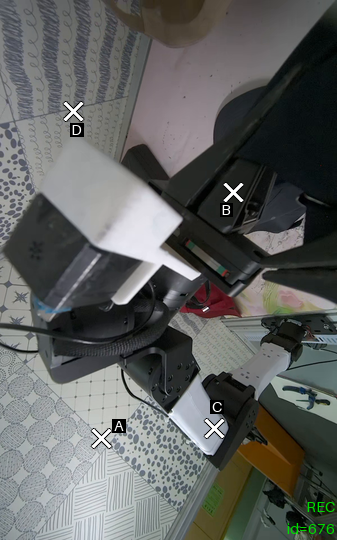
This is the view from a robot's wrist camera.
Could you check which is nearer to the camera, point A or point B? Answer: point B
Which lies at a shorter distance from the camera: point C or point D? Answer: point C
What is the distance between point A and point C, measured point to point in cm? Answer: around 49.1 cm
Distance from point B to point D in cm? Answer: around 49.8 cm
